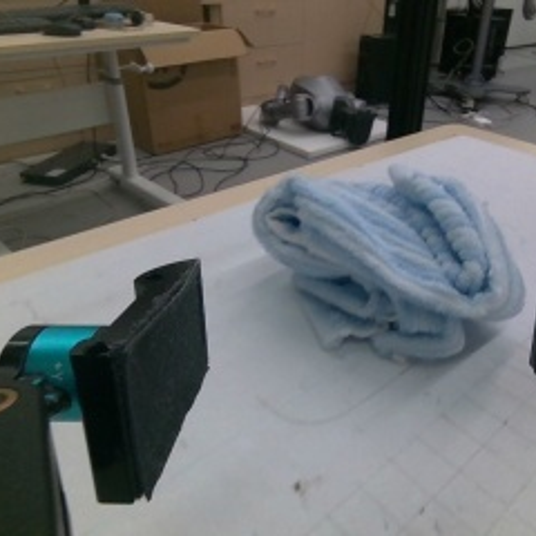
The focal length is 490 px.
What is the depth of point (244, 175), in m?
2.149
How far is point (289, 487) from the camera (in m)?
0.207
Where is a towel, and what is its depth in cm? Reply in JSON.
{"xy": [400, 269], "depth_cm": 26.3}
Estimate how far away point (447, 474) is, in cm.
21.5
